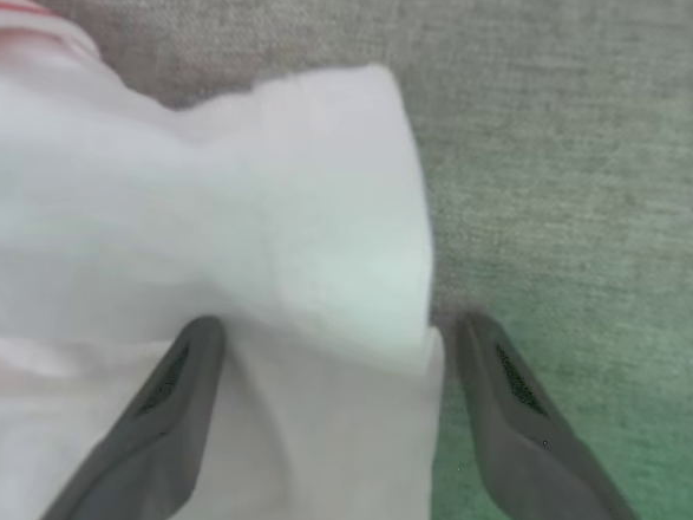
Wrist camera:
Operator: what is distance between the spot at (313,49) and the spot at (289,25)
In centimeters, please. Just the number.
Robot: 0.6
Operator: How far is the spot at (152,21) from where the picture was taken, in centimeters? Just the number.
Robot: 10.1
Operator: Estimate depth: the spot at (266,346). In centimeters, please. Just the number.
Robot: 9.4
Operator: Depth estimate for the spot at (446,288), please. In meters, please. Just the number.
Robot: 0.096
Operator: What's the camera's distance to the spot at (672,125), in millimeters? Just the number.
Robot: 92
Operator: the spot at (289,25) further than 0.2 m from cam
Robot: no
